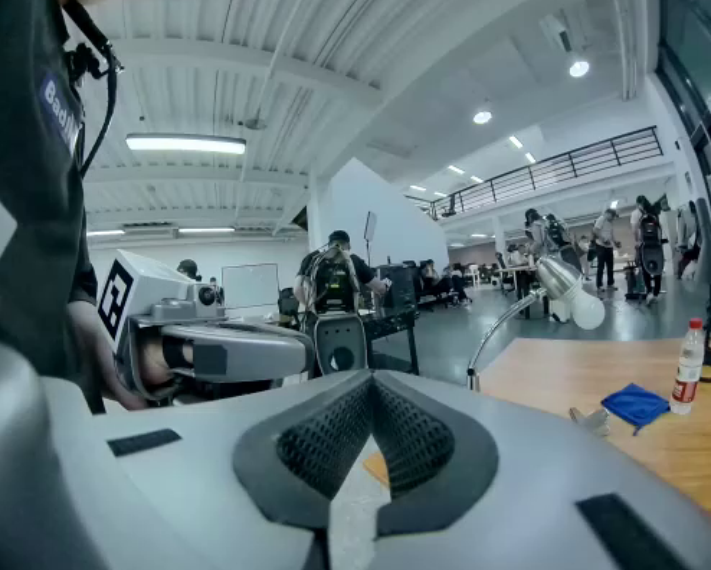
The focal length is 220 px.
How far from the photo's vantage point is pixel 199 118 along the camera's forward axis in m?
1.68

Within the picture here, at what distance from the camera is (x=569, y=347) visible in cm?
68.2

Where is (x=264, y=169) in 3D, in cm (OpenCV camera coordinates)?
(-145.3, -176.9, 302.2)

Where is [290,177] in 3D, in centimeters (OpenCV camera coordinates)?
(-109.4, -172.5, 326.3)

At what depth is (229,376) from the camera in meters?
0.12

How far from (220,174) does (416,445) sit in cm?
385.7

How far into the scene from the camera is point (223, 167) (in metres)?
2.83

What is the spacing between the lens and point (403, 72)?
1322 millimetres

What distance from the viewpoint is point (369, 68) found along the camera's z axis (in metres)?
1.38

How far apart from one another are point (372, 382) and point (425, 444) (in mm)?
38

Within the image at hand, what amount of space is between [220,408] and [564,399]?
78.3cm

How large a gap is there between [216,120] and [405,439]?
2.90 meters

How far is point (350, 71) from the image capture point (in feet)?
4.60

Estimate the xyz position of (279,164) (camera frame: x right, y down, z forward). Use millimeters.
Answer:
(-1184, -1806, 2981)

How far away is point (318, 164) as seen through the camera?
2.90 m

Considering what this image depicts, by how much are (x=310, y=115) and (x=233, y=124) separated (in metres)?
0.86

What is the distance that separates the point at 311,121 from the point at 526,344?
2834 millimetres

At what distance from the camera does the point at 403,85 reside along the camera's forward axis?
137.3 centimetres
